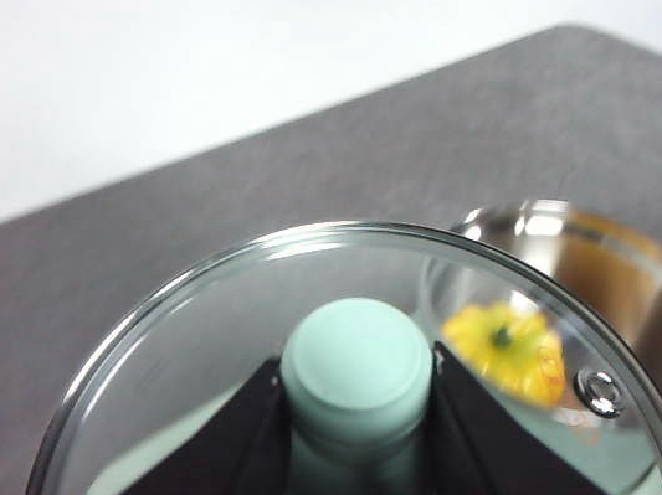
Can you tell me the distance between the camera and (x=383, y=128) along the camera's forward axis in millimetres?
711

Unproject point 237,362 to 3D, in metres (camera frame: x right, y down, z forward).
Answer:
(-0.028, 0.034, 0.171)

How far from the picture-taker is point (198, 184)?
0.629m

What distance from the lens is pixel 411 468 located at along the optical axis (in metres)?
0.107

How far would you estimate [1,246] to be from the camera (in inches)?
22.07

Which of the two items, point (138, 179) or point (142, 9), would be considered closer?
point (142, 9)

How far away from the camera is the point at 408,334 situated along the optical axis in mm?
110

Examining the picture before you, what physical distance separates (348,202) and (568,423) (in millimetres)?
459

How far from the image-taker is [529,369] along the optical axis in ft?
1.013

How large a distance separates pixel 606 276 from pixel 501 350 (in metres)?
0.093

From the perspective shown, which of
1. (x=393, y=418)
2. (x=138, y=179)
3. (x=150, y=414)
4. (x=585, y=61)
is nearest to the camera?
(x=393, y=418)

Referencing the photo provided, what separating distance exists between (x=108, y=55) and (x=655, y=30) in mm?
1104

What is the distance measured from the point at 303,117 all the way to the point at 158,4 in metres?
0.234

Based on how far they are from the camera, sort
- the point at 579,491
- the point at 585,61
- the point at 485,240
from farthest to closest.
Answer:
the point at 585,61 → the point at 485,240 → the point at 579,491

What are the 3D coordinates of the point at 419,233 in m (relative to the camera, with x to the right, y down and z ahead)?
(0.029, -0.005, 0.187)

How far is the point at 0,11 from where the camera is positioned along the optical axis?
1.596 ft

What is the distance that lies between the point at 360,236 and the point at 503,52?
78.9cm

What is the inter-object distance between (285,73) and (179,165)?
169mm

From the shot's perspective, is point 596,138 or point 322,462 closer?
point 322,462

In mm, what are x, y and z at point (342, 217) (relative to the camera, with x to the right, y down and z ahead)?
(12, -31, 582)

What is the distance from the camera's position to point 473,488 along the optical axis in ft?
0.248

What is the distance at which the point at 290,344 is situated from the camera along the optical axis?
0.109 metres

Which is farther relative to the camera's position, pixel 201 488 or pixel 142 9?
pixel 142 9
